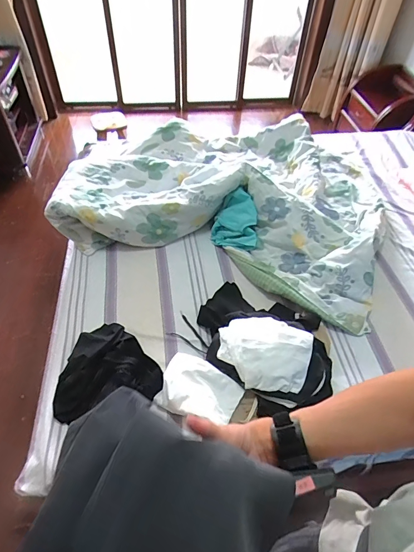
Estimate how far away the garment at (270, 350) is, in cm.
108.0
